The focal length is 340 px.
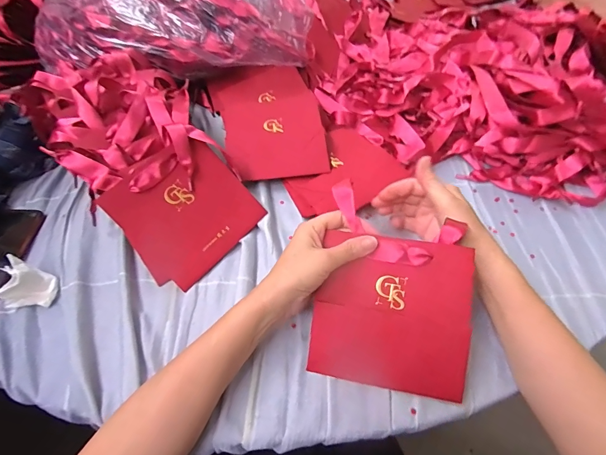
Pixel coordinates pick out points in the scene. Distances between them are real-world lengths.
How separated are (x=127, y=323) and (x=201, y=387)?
0.407 feet

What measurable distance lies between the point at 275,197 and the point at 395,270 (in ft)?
0.670

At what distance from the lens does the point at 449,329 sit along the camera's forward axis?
0.315 m

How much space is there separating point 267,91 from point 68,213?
0.353 metres

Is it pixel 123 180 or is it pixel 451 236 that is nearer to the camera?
pixel 451 236

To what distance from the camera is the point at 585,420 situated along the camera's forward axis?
0.282 metres

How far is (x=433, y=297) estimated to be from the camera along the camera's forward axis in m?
0.323

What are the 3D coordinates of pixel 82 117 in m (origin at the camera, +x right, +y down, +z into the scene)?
(-0.280, -0.139, 0.418)

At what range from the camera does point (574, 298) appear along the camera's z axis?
38.7 cm

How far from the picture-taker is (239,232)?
16.50 inches

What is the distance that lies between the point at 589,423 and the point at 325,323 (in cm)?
21.7

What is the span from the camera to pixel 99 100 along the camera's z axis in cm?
42.7

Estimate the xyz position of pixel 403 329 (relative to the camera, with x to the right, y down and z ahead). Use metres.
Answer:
(0.093, 0.095, 0.324)

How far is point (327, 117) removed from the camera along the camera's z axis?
53.9 centimetres

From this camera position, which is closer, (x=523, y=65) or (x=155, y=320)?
(x=155, y=320)

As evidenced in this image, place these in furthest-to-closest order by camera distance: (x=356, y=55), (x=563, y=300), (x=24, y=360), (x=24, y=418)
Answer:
1. (x=356, y=55)
2. (x=24, y=418)
3. (x=563, y=300)
4. (x=24, y=360)

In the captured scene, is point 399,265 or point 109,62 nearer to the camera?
point 399,265

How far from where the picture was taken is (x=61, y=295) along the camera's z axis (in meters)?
0.366

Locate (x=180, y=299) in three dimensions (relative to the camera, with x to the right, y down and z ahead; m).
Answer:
(-0.138, 0.081, 0.375)

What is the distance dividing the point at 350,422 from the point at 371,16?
71.1 centimetres

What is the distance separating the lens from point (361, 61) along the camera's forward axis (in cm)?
59.4

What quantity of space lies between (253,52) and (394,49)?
23.9cm

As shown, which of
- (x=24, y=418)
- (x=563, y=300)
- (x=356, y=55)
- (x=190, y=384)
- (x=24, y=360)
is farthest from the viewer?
(x=356, y=55)
